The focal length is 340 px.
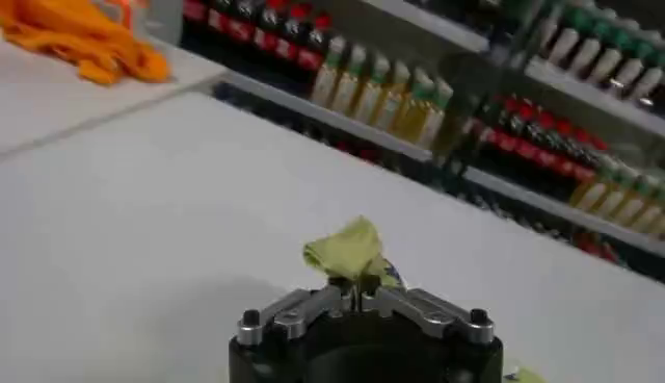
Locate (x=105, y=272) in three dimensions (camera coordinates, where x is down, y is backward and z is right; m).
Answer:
(0.053, -0.239, -0.160)

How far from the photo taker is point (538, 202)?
45.83 inches

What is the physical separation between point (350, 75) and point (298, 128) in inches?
12.22

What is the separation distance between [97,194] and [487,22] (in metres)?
1.085

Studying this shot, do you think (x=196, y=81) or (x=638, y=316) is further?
(x=196, y=81)

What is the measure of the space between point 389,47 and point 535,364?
118.4 cm

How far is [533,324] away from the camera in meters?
0.392

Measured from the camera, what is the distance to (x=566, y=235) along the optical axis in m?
1.355

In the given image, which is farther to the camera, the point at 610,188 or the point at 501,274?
the point at 610,188

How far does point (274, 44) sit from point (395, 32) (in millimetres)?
491

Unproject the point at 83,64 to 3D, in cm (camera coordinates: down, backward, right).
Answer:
(-19.3, -49.7, -36.5)

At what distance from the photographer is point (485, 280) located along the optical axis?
43.3 centimetres

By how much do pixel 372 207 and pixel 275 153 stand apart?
16.3cm

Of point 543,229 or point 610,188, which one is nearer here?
point 610,188

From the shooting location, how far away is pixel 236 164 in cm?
43.5

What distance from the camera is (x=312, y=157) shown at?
544 millimetres

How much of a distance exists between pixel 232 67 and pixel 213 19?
0.137 m

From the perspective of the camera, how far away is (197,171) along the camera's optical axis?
0.391 meters

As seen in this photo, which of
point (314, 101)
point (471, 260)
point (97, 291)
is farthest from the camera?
point (314, 101)

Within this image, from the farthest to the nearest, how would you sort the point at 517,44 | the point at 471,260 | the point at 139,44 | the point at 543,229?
the point at 543,229
the point at 517,44
the point at 139,44
the point at 471,260

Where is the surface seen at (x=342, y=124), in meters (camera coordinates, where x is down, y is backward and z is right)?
(-0.224, -1.076, 0.028)

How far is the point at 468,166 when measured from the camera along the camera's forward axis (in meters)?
1.033

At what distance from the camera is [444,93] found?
1.067m
